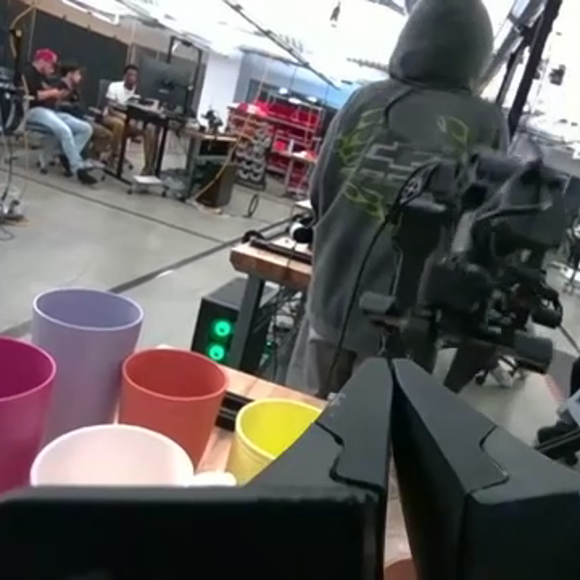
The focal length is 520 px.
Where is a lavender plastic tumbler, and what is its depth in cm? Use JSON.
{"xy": [86, 355], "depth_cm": 37.2}
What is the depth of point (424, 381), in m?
0.09
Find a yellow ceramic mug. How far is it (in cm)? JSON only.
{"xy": [273, 419], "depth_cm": 42.6}
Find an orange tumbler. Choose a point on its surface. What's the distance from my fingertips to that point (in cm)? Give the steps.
Where the fingertips would meet: pixel (397, 385), depth ≈ 11.0 cm
Orange tumbler: pixel (173, 379), depth ≈ 42.3 cm
Forward = object depth - fingertip depth = 42.3 - 11.0 = 31.3 cm
Right of the fingertips ≈ -15.3 cm
Down from the fingertips ≈ 5.0 cm
Total distance = √(forward² + right² + down²) = √(31.3² + (-15.3)² + 5.0²) = 35.2 cm
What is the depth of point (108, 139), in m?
5.37
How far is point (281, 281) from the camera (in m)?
1.88
